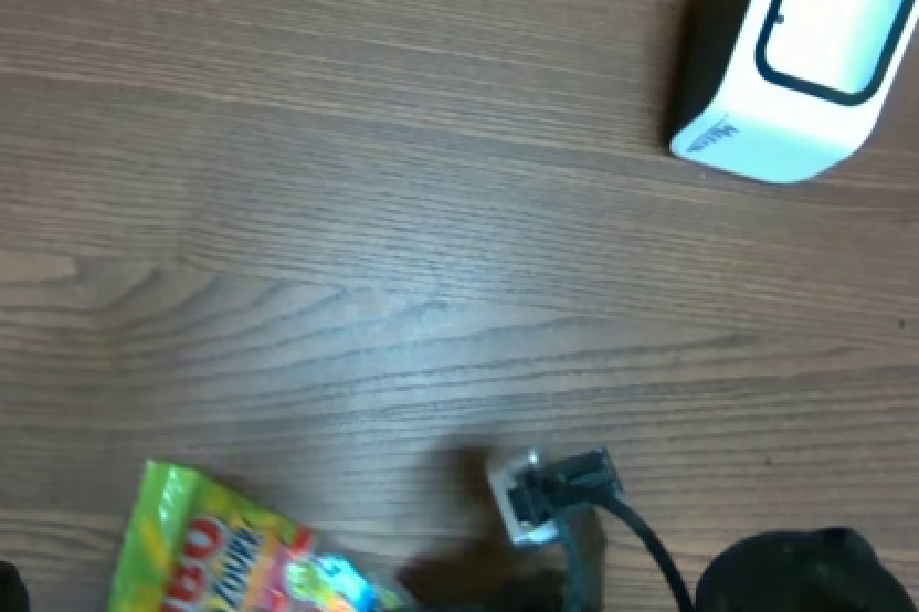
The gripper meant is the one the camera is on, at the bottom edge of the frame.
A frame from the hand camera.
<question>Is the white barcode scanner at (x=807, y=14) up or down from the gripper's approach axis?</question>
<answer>up</answer>
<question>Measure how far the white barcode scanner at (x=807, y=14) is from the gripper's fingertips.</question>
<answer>roughly 0.374 m</answer>
